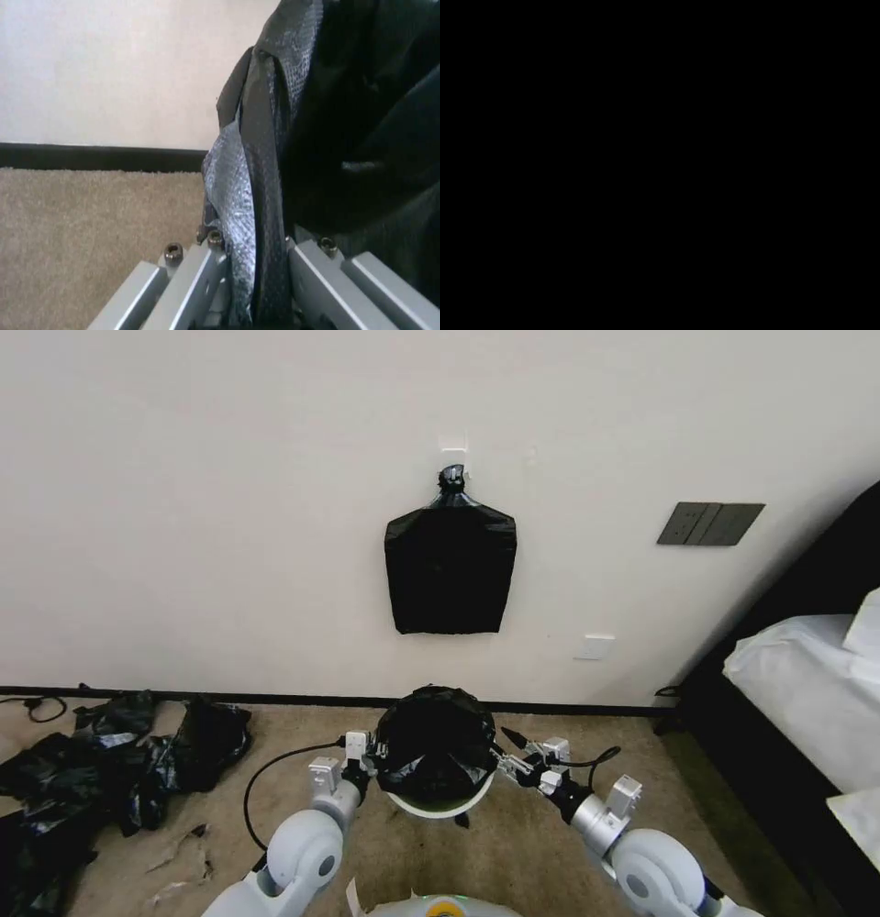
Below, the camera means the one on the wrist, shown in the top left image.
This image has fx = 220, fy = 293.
### How far is pixel [23, 166] from where the picture was taken? Answer in centimeters. Return JSON.
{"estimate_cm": 48.1}

### How far is pixel [173, 157] from where the picture was taken? Answer in centimeters. Return JSON.
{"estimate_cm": 55.2}

### How far is pixel [101, 98] from where the picture was taken? Answer in centimeters. Return JSON.
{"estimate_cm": 43.4}

### How far is pixel [20, 194] from where the picture was taken? Answer in centimeters. Return JSON.
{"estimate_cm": 45.5}

